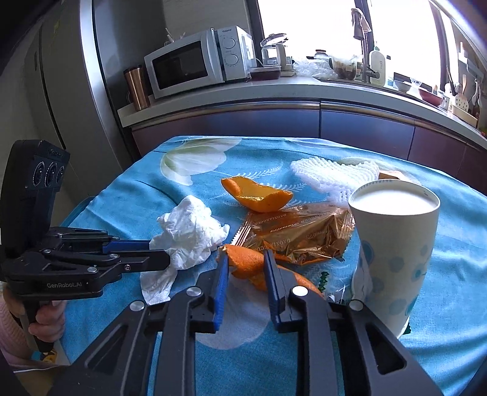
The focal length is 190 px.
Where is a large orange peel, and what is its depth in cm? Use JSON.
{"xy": [259, 195], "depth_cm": 18.4}
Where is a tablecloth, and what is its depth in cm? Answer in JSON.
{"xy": [152, 195], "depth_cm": 24.7}
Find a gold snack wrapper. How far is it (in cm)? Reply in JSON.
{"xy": [304, 238], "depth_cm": 13.7}
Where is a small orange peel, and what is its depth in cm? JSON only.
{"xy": [247, 265], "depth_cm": 11.7}
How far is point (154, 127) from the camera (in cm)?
59.1
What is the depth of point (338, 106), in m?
0.414
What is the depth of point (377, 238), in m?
0.065
